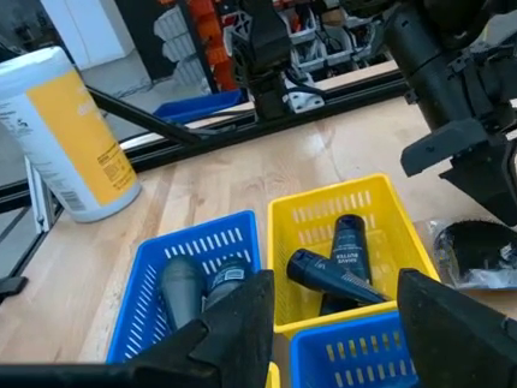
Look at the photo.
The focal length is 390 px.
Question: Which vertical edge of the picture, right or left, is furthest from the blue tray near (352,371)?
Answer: left

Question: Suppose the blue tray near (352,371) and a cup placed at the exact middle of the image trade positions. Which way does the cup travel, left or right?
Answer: right

